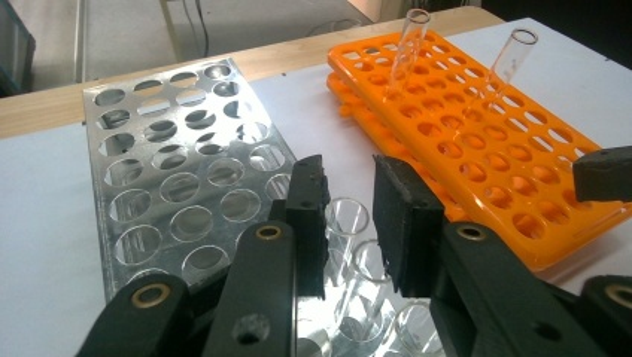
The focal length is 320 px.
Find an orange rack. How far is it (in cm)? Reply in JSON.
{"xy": [492, 156], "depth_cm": 22.2}
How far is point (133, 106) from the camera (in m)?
0.200
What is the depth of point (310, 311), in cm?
10.9
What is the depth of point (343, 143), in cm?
29.0
